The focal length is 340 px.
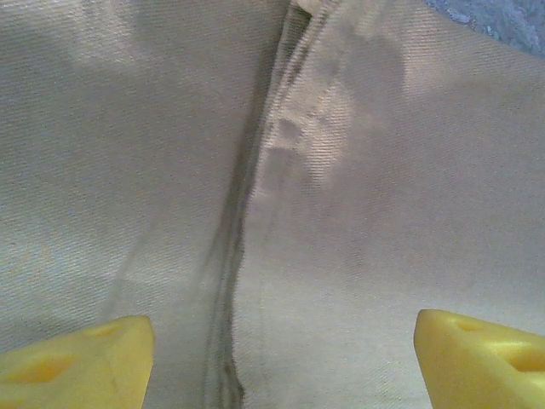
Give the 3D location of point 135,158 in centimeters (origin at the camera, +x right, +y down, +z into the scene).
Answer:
(-5.9, -2.0, 13.9)

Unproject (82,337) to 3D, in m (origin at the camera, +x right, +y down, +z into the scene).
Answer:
(-0.045, 0.031, 0.076)

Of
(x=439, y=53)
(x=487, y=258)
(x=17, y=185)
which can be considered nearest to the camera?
(x=17, y=185)

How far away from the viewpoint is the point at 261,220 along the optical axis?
16.0cm

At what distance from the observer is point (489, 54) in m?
0.184

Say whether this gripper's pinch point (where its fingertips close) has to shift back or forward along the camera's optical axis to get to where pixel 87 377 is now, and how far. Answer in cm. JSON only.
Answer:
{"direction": "back", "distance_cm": 2.9}

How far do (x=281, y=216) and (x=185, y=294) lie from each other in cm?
5.8

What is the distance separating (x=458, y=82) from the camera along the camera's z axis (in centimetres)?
18.0

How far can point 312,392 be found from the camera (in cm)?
18.3

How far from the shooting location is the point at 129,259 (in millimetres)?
145

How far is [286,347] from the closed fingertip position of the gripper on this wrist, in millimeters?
89

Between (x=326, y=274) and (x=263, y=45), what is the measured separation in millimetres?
115

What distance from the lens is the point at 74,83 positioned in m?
0.129

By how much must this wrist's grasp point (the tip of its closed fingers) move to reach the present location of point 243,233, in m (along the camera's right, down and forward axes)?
(-0.017, -0.021, 0.065)

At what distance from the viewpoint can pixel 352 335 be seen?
18.5 cm

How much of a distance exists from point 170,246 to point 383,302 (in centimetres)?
12.0

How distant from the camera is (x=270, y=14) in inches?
5.75

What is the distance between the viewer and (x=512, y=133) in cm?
19.7

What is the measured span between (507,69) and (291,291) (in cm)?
17.5

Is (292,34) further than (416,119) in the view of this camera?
No

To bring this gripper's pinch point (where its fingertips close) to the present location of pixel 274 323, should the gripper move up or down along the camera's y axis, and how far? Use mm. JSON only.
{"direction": "down", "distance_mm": 25}

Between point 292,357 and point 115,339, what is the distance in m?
0.120

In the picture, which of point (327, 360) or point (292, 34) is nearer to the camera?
point (292, 34)

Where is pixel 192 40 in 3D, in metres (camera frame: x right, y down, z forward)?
(-0.035, -0.069, 0.139)

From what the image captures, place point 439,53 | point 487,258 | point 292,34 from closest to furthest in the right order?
point 292,34, point 439,53, point 487,258

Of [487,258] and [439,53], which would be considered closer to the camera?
[439,53]

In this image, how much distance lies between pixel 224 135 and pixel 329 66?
60 millimetres
